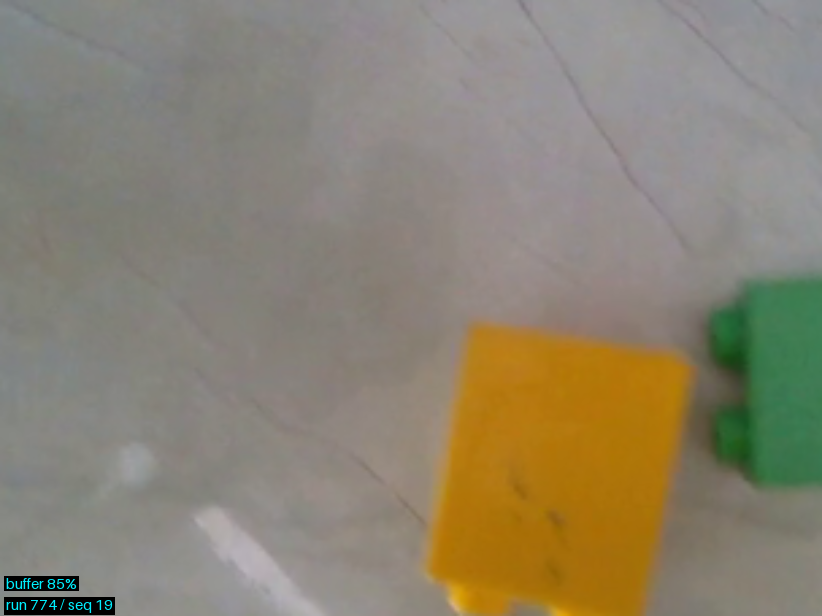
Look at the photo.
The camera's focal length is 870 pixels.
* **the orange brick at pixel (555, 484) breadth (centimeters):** 3.1
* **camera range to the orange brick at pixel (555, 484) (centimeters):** 12.2
